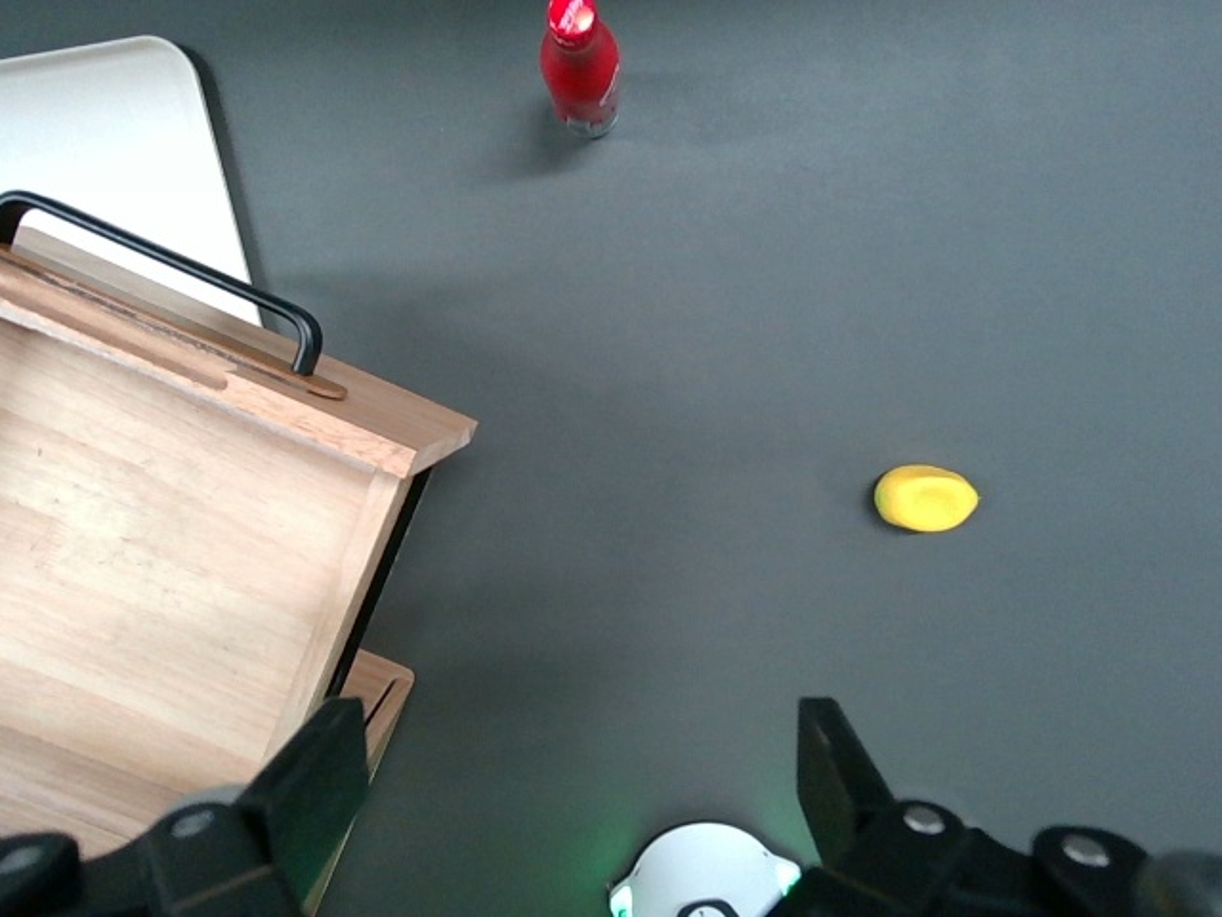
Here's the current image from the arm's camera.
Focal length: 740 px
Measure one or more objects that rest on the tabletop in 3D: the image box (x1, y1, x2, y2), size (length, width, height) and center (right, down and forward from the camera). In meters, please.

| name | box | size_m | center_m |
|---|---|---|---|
| yellow lemon | [874, 464, 980, 533] | [0.080, 0.055, 0.036] | [0.268, 0.033, 0.630] |

